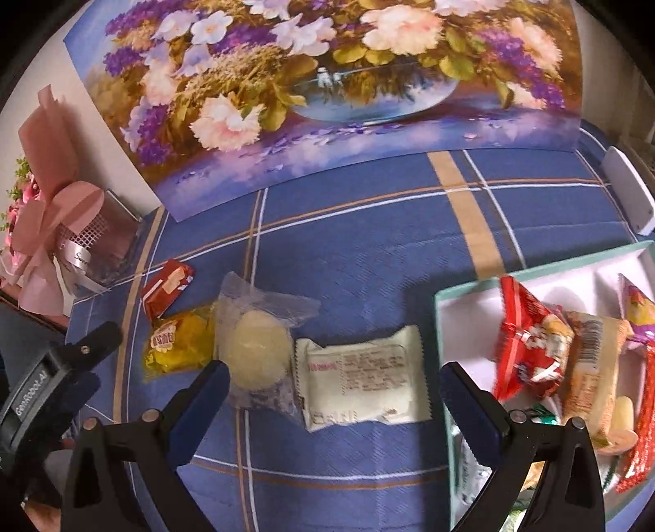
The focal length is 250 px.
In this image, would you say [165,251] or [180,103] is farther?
[165,251]

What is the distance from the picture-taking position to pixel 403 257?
7.71 inches

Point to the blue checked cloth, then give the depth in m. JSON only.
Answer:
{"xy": [369, 229], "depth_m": 0.216}

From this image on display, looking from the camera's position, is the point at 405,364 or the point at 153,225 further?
the point at 153,225

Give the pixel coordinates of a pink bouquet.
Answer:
[45,229]

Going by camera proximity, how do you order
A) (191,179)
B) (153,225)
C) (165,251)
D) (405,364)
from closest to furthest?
1. (405,364)
2. (191,179)
3. (165,251)
4. (153,225)

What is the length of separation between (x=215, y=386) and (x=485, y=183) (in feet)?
0.892

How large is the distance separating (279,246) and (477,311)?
0.600ft

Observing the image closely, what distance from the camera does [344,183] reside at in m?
0.249

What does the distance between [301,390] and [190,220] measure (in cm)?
28.8

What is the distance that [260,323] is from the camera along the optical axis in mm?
165

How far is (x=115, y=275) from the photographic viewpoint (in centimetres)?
32.8

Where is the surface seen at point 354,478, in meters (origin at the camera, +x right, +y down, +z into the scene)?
(0.016, 0.132, 0.138)

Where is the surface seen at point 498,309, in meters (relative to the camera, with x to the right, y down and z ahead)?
(0.121, 0.016, 0.153)

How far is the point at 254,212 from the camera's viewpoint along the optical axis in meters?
0.272

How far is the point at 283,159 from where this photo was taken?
0.253 meters

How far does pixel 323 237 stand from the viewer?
22.7cm

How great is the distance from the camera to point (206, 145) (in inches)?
9.01

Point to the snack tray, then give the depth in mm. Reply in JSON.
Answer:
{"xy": [444, 299], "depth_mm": 149}

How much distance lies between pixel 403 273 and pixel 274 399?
0.139m
